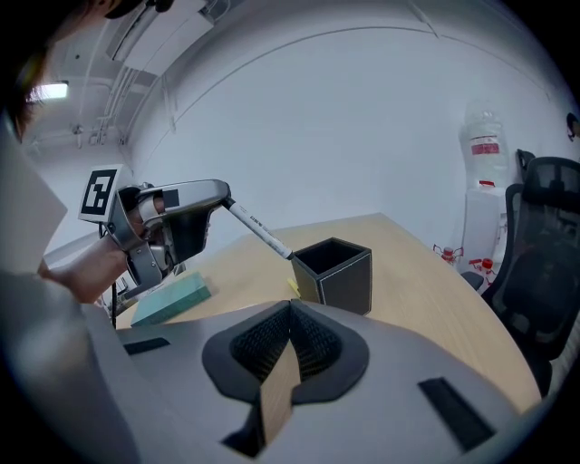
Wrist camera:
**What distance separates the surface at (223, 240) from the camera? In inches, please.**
46.6 in

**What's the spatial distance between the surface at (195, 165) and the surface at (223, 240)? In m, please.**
0.760 m

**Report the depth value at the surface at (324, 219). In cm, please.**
85.5 cm

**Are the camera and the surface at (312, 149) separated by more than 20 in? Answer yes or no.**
yes

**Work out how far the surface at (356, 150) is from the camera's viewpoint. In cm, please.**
66.8 cm

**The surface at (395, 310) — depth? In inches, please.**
6.7 in

